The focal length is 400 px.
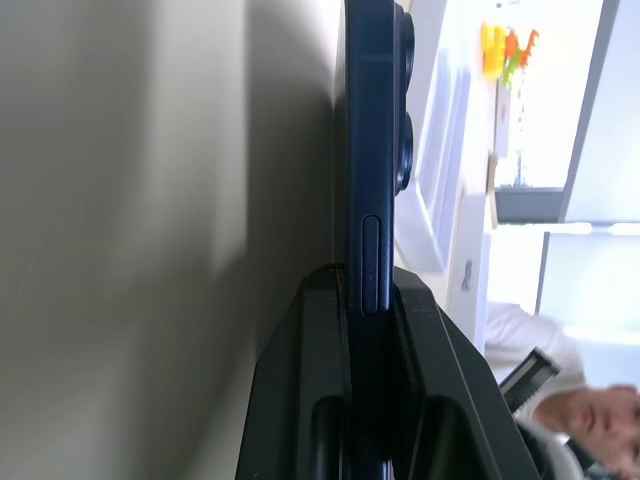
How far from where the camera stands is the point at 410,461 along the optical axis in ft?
0.201

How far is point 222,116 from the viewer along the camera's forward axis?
3.31 inches

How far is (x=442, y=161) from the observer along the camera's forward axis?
246 mm

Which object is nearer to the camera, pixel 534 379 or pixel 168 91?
pixel 168 91

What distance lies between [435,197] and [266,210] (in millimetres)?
158

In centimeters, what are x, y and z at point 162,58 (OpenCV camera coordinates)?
(-2.8, -3.3, 7.0)

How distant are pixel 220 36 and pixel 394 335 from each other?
0.071 m

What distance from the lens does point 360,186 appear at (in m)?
0.070

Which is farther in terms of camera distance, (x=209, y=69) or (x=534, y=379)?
(x=534, y=379)

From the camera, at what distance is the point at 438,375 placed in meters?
0.059

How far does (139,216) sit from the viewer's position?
0.218ft

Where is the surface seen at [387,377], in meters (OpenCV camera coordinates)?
(0.012, 0.024, 0.070)

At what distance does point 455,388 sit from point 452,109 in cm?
25.5

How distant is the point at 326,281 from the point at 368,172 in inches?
0.96

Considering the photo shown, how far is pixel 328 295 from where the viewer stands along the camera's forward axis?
0.077 m

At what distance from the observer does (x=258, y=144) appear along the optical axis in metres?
0.094

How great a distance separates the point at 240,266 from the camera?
88 millimetres

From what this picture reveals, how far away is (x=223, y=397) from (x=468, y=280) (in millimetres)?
331

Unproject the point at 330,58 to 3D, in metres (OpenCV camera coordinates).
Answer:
(0.003, -0.059, 0.124)

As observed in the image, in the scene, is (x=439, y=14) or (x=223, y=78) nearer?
(x=223, y=78)
